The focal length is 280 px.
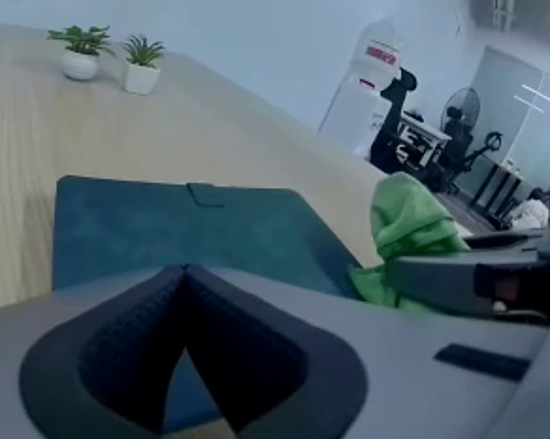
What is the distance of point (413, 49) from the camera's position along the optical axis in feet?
7.591

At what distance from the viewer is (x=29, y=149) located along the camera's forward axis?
0.172 meters

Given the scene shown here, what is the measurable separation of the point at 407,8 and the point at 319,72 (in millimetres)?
1172

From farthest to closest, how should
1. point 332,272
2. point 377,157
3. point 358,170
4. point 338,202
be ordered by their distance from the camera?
1. point 377,157
2. point 358,170
3. point 338,202
4. point 332,272

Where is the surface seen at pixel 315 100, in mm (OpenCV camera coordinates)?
(272, -693, 1665)

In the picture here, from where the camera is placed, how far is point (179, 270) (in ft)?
0.356

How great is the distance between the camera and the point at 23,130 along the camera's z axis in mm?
181

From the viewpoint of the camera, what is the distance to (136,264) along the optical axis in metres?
0.141

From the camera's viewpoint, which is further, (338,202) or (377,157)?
(377,157)

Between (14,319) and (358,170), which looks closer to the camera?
(14,319)

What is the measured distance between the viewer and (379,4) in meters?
1.559

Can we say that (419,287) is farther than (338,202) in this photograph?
No

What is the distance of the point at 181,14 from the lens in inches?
29.44

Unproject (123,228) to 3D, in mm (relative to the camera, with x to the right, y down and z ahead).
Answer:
(-85, 9, 151)

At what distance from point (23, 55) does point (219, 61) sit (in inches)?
32.45

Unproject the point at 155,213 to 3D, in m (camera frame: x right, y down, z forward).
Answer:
(-0.074, -0.001, 0.173)

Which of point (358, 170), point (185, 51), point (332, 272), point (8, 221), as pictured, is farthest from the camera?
point (185, 51)

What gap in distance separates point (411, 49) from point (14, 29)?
9.463 ft

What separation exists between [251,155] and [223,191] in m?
0.156

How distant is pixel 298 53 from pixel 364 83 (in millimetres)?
629

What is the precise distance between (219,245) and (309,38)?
4.775 feet

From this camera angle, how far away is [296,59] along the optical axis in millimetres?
1317

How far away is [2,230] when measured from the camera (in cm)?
11.9
